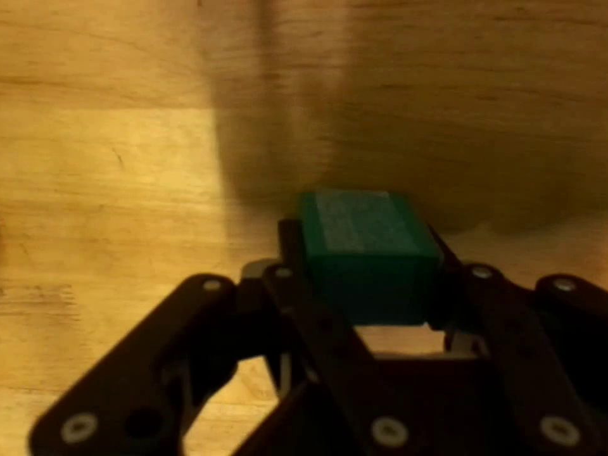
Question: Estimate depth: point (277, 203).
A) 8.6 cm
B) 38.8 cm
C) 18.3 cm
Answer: C

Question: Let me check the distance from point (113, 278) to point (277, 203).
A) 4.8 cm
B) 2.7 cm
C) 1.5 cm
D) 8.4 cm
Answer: D

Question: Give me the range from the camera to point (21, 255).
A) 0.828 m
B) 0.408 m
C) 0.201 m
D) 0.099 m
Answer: C

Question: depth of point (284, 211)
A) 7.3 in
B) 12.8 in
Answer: A

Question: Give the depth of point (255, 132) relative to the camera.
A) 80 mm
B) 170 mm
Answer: B

